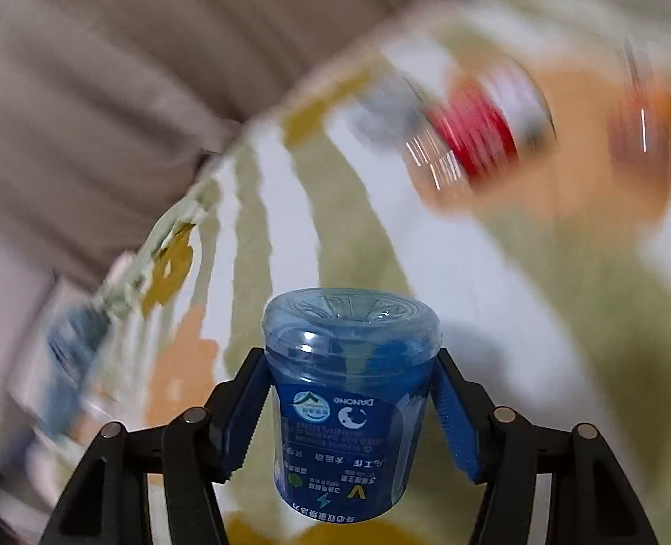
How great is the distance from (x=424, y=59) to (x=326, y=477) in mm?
525

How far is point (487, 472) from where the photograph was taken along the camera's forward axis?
0.189 ft

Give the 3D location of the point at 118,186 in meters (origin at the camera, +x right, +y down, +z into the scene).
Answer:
(-0.722, -0.283, 0.796)

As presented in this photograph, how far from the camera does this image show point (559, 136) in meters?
0.19

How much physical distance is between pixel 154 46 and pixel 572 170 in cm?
94.8

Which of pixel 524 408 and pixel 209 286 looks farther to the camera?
pixel 209 286

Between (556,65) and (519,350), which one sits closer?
(519,350)

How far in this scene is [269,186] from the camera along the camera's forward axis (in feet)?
1.57

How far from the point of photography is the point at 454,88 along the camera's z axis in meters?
0.30

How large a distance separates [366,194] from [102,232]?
1.03 metres

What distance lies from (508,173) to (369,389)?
21.6 cm

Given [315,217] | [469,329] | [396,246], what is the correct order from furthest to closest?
1. [315,217]
2. [396,246]
3. [469,329]

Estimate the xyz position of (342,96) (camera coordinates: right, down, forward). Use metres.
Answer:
(0.010, -0.328, 0.502)

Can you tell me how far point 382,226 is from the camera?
0.28m

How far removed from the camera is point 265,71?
0.70 metres

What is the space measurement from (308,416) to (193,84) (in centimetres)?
91.1

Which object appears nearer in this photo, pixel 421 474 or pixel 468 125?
pixel 421 474

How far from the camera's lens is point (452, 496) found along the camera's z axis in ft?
0.40

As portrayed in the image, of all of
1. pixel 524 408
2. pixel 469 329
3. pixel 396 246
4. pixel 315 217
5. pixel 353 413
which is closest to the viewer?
pixel 353 413

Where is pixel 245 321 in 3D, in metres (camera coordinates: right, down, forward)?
(-0.101, 0.054, 0.327)

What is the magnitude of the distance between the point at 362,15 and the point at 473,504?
0.98 m

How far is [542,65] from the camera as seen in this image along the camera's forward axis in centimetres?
23.1

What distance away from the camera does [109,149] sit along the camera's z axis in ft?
2.31
